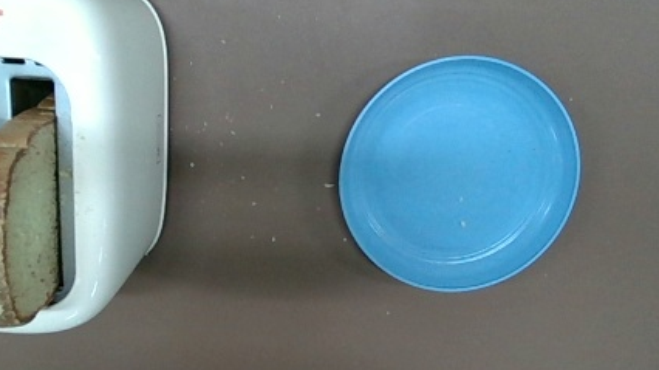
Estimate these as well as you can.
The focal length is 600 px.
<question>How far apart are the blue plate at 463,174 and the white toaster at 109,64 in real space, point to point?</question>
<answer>~0.307 meters</answer>
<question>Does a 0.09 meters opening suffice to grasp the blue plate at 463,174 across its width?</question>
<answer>no</answer>
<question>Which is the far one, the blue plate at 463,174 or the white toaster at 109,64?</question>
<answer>the blue plate</answer>
